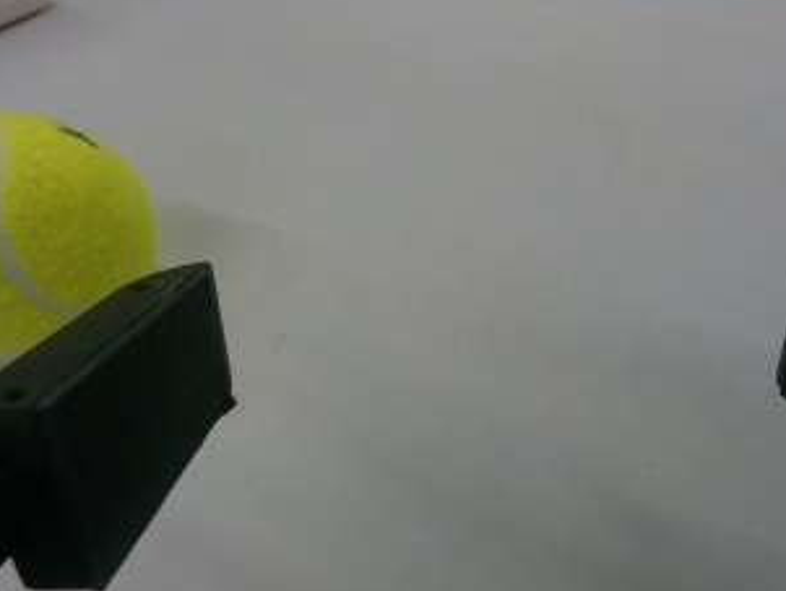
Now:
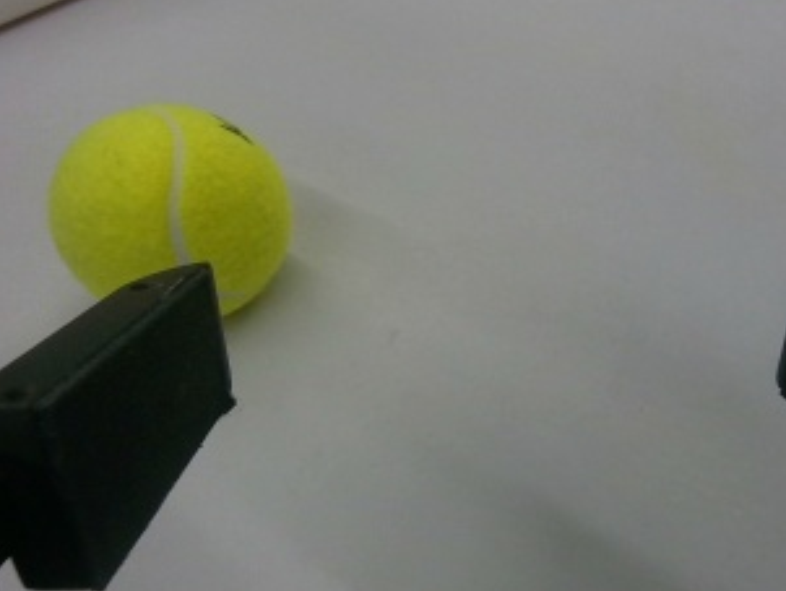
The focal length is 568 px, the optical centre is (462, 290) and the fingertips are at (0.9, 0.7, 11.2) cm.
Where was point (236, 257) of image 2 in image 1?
[82, 266]
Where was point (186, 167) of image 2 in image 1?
[7, 170]
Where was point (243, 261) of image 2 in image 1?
[92, 271]
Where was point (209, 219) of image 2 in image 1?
[40, 226]
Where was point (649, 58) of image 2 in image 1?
[541, 55]
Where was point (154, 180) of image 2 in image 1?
out of view
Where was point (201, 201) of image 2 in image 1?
[28, 206]
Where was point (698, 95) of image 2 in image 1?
[592, 83]
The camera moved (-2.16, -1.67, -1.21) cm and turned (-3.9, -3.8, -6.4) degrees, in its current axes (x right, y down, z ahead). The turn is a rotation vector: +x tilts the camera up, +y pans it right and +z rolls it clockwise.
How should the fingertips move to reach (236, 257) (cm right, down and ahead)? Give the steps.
Match in image 1: (82, 266)
Lens distortion: small
Corrected for the turn = (82, 266) rotated by (3.9, 3.8, 6.4) degrees = (139, 190)
Disparity in x = 139 - 236 = -97 px
Pixels from centre = 139 - 462 = -323 px
Depth = (focal length * move right - pixels from centre * move ahead) / disparity = (568 * (-2.16) - (-323) * (-1.21)) / (-97) = (-1226.88 - 390.83) / (-97) = -1617.71 / (-97) = 16.7 cm
Right of the camera = (x - centre x) * depth / focal length = (236 - 462) * 16.7 / 568 = -6.6 cm
Down from the camera = (y - centre y) * depth / focal length = (257 - 290) * 16.7 / 568 = -1.0 cm
Offset = (right, down, depth) - fingertips = (-6.6, -1.0, 16.7) - (0.9, 0.7, 11.2) = (-7.5, -1.7, 5.5) cm
Between the fingers? no
